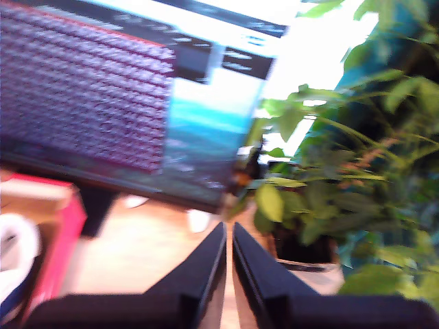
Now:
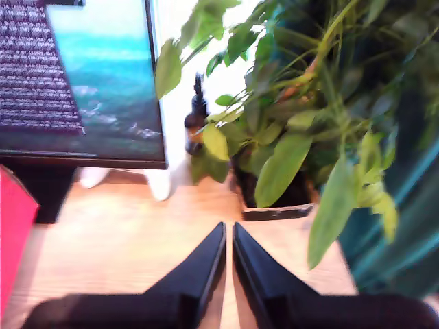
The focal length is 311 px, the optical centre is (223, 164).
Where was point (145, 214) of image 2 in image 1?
[182, 245]
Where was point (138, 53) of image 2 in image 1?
[236, 128]
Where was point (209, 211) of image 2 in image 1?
hidden
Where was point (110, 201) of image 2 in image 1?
[152, 224]
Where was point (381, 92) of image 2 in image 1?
[431, 199]
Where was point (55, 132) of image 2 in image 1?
[134, 168]
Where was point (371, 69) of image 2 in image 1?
[423, 175]
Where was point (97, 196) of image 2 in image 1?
[140, 217]
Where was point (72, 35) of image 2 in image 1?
[186, 103]
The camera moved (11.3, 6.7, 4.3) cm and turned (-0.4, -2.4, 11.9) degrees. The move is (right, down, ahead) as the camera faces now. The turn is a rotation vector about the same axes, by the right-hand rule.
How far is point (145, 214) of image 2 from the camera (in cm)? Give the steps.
In image 1: (182, 245)
Lens distortion: small
With the camera's turn undone = (182, 245) rotated by (0.4, 2.4, -11.9) degrees = (212, 248)
Parallax in x = 212 - 145 = 67 px
Pixels from centre = 212 - 223 = -11 px
Depth = (focal length * move right - pixels from centre * move ahead) / parallax = (311 * 11.3 - (-11) * 4.3) / 67 = (3514.3 - (-47.3)) / 67 = 3561.6 / 67 = 53.2 cm
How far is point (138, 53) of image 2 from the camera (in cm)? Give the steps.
In image 1: (236, 128)
Lens distortion: small
With the camera's turn undone = (236, 128) rotated by (0.4, 2.4, -11.9) degrees = (241, 122)
Parallax in x = 241 - 138 = 103 px
Pixels from centre = 241 - 223 = 18 px
Depth = (focal length * move right - pixels from centre * move ahead) / parallax = (311 * 11.3 - 18 * 4.3) / 103 = (3514.3 - 77.4) / 103 = 3436.9 / 103 = 33.4 cm
